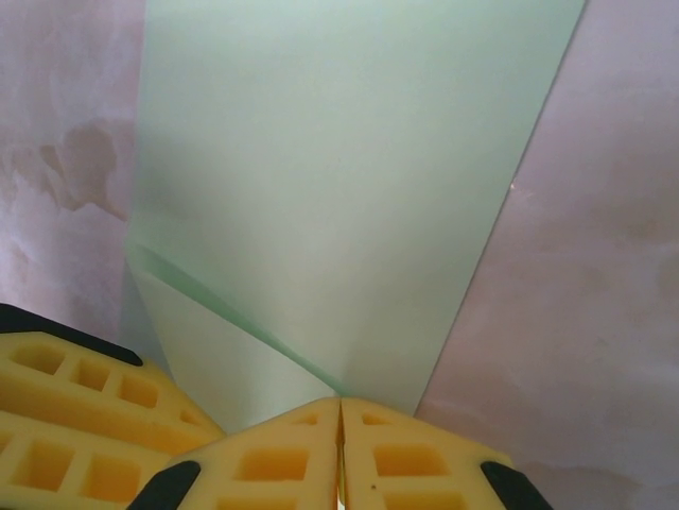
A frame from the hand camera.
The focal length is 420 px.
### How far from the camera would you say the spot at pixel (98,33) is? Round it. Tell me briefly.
Around 11 centimetres.

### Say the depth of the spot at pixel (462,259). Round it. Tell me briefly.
Around 8 centimetres.

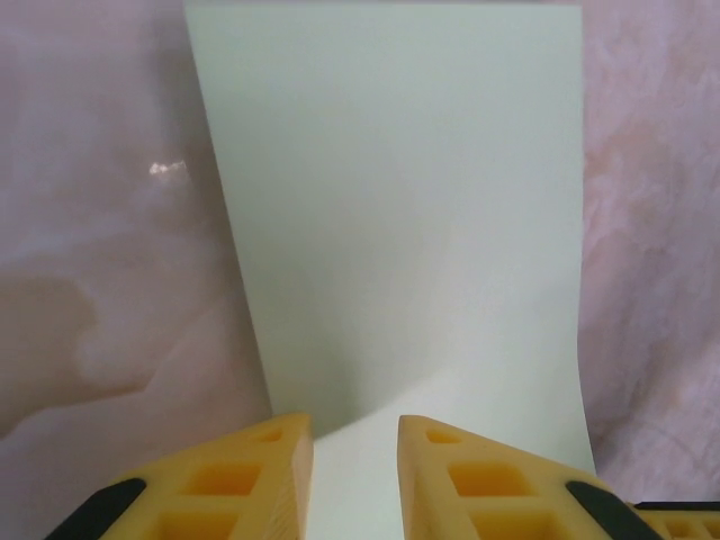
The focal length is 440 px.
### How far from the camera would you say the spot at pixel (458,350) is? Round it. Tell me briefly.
Around 12 centimetres.

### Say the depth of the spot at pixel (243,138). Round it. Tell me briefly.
Around 8 centimetres.

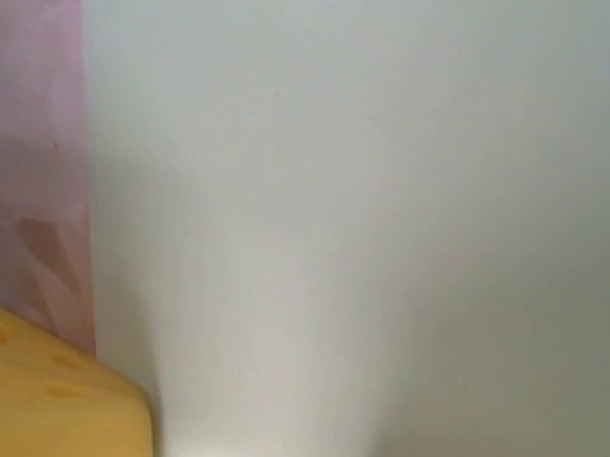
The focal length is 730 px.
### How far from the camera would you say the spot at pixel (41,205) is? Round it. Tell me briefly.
Around 11 centimetres.

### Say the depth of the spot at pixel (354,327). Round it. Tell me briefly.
Around 9 centimetres.

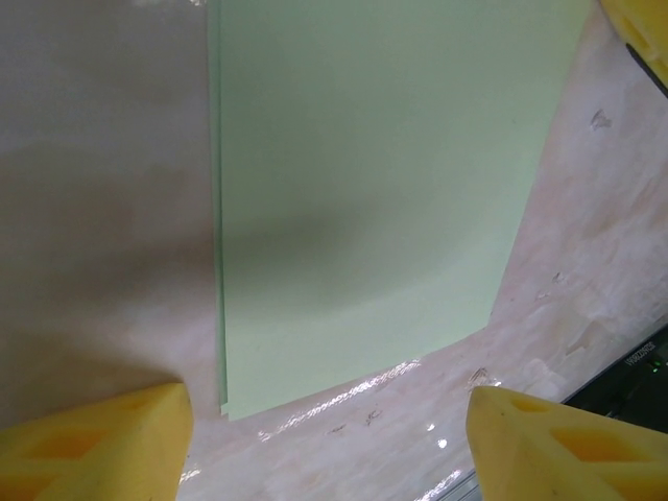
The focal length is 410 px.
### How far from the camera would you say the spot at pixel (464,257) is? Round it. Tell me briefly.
Around 13 centimetres.

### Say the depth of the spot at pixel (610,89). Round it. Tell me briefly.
Around 13 centimetres.

